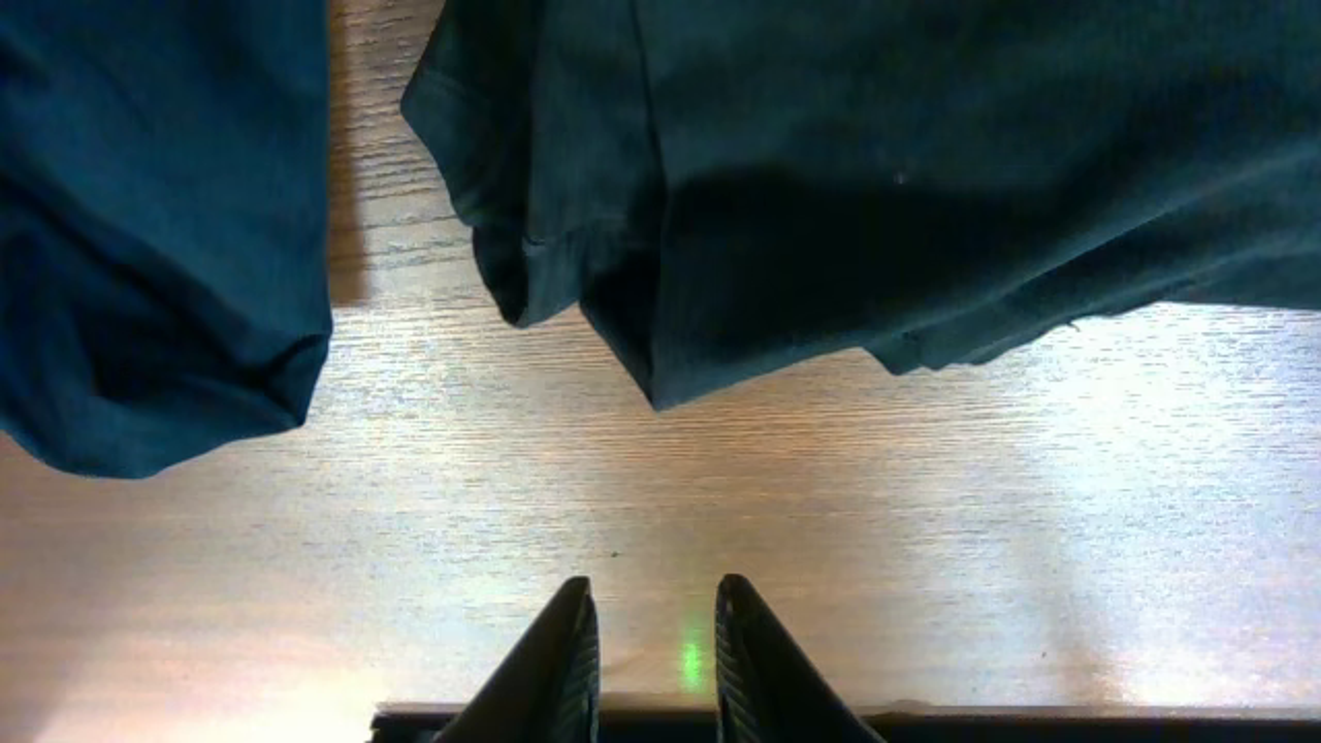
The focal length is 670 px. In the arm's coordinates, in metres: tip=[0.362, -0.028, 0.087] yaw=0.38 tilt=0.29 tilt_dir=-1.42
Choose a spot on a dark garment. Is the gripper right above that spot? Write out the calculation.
Dark garment: pixel (911, 178)
Spot straight below the gripper: (679, 327)
Error right in the picture ≈ 0.045 m
Error up in the picture ≈ 0.029 m
Picture right, in the arm's axes = (cos(yaw), sin(yaw)) = (cos(0.38), sin(0.38)) = (0.929, 0.371)
Picture up, in the arm's axes = (-sin(yaw), cos(yaw)) = (-0.371, 0.929)
Move = error right × picture right + error up × picture up = 0.045 × (0.929, 0.371) + 0.029 × (-0.371, 0.929) = (0.031, 0.044) m
Target = tip + move = (0.362, -0.028) + (0.031, 0.044) = (0.393, 0.016) m
Distance to move = √(0.031² + 0.044²) = 0.054 m
Lined up (within 0.02 m)? 0.054 ≥ 0.02, so no
